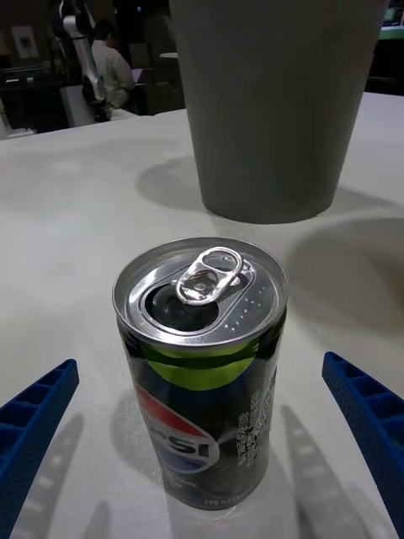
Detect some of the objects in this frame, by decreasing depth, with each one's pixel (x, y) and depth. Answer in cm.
1. gray bin: [273, 89]; 26.2 cm
2. black Pepsi can: [201, 320]; 9.0 cm

